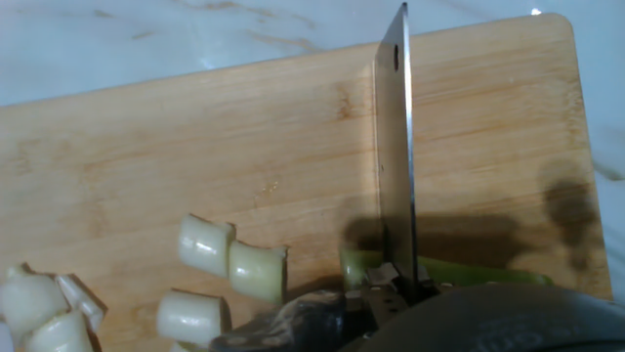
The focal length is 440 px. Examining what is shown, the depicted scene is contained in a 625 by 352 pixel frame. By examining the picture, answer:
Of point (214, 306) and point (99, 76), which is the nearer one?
point (214, 306)

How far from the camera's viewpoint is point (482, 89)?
0.24 metres

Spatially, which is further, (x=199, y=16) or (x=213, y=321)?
(x=199, y=16)

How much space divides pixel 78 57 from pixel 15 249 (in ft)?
0.36

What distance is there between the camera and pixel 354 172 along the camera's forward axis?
0.794 feet

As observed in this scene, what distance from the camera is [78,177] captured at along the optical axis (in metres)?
0.23

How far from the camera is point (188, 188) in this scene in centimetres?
23.9

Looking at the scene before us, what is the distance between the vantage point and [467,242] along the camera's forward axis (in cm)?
24.7

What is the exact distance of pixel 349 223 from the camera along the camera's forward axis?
243 millimetres

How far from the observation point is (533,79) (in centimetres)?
24.4

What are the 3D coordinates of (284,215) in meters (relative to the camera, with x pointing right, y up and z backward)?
(-0.019, -0.020, -0.242)

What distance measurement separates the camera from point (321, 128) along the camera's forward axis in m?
0.24

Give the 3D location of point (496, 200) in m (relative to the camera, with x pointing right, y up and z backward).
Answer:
(0.099, -0.012, -0.247)

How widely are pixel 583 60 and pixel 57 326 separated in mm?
326

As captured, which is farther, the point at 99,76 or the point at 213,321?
the point at 99,76

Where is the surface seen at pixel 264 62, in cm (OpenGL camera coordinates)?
(-2.9, 6.3, -23.8)

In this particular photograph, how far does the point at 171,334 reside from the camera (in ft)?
0.75

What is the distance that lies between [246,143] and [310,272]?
7.9 centimetres

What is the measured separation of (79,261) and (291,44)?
0.17 meters

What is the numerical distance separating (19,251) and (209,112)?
12.5 cm
